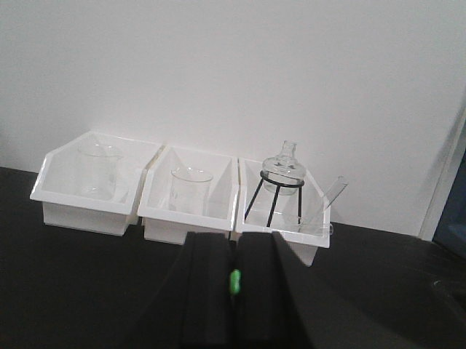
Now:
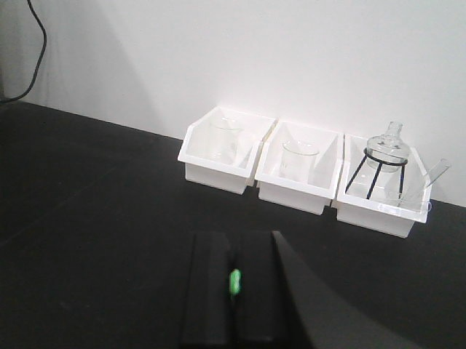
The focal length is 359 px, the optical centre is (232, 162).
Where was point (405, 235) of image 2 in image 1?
[310, 263]
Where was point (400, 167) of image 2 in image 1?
[297, 189]
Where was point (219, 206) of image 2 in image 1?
[90, 255]
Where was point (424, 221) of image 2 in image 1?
[327, 245]
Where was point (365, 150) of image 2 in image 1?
[262, 172]
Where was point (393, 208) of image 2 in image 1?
[295, 234]
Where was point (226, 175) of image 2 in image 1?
[99, 214]
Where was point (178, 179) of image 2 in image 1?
[32, 224]
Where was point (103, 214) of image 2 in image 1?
out of view
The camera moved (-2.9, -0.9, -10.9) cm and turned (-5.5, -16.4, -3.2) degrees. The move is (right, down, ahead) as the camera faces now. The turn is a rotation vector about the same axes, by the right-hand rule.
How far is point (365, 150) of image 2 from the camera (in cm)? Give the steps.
In image 1: (262, 172)
Lens distortion: small
Corrected for the turn = (262, 172) rotated by (5.5, 16.4, 3.2) degrees = (372, 142)
Disparity in y = 142 - 150 = -8 px, too small to triangulate
Depth by eye ≈ 70.6 cm
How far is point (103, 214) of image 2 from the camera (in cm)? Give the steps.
In image 1: out of view, so can't triangulate
Depth by eye ≈ 62.3 cm
